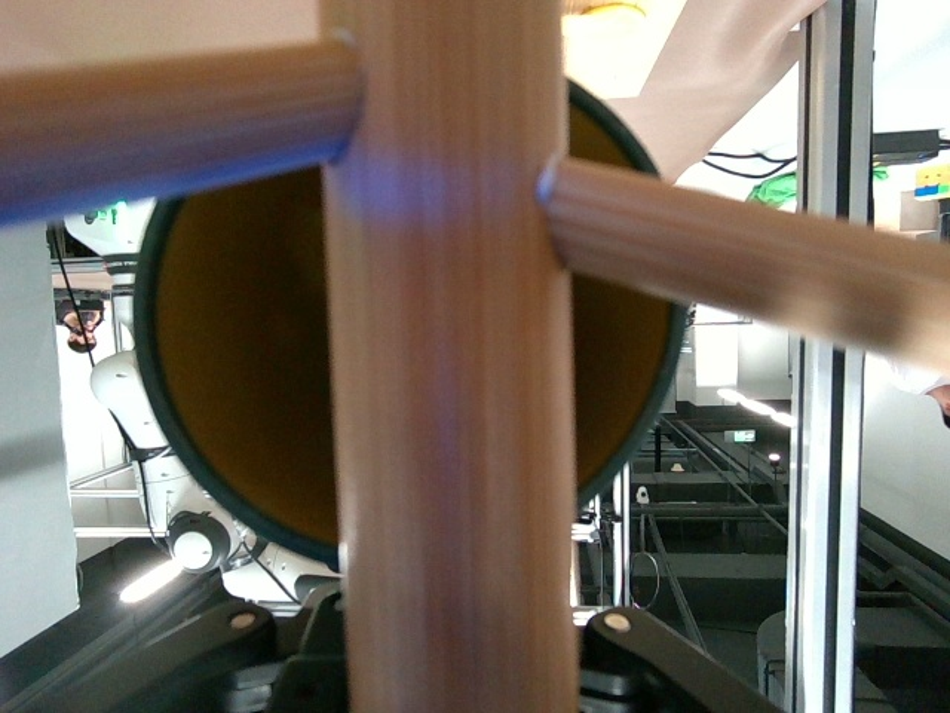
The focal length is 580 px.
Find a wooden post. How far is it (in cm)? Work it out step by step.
Pixel: (453, 422)
Edges: (331, 359), (570, 353)
Apparent span = √((570 - 331)² + (359 - 353)²) = 239 px
True span ≈ 3.0 cm
Distance = focal length × true span / apparent span = 580 × 3.0 / 239 = 7.3 cm
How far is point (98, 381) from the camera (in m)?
0.99
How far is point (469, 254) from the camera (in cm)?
6.7
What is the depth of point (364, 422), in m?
0.07
